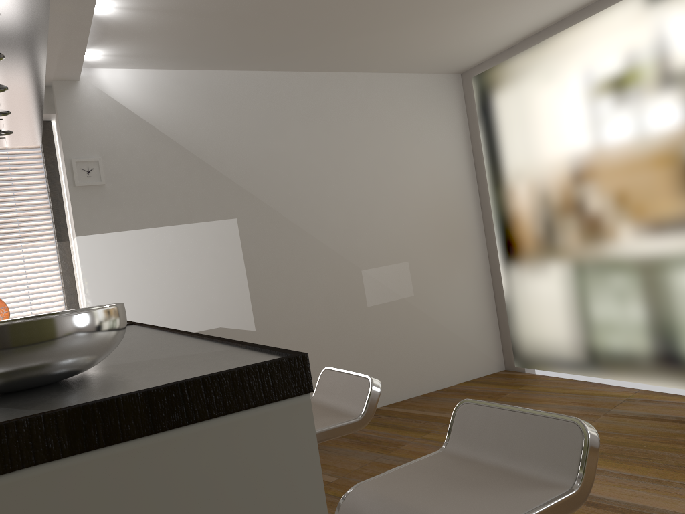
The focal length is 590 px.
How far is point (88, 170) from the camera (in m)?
3.895
